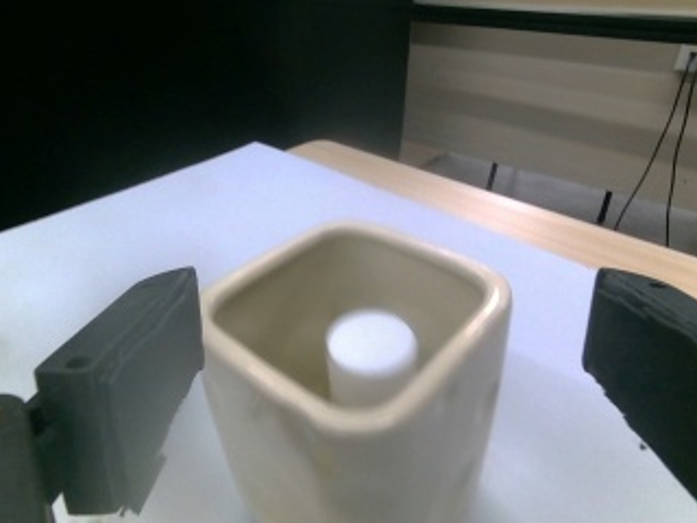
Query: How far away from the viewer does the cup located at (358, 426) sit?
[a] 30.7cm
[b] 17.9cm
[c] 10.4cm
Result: [c]
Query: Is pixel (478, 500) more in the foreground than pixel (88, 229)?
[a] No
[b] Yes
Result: [b]
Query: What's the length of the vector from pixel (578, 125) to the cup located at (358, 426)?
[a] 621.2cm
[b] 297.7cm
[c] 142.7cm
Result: [c]
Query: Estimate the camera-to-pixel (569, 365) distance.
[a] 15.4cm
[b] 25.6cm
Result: [b]
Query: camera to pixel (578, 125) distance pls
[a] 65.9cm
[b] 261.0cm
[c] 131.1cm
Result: [c]
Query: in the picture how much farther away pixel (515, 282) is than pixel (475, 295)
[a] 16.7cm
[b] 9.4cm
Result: [a]
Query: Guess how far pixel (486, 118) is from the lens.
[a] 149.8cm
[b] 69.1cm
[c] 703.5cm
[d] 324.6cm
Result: [a]
